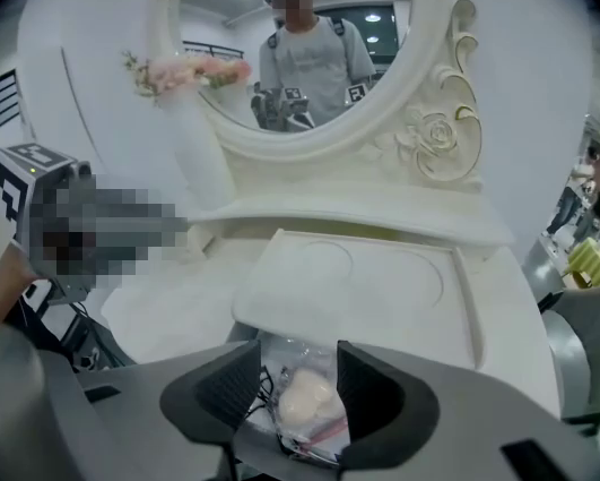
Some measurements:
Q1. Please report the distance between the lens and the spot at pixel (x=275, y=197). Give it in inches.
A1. It's roughly 12.1 in from the lens.

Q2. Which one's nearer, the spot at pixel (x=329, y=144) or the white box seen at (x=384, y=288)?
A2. The white box seen at (x=384, y=288) is nearer the lens.

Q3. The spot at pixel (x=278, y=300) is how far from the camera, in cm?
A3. 16.5 cm or so.

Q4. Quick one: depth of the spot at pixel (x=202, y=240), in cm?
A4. Its depth is about 36.6 cm.

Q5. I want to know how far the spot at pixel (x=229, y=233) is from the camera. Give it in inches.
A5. I'd say 16.1 in.

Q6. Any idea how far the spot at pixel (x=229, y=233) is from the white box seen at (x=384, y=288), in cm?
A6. They're about 36.9 cm apart.

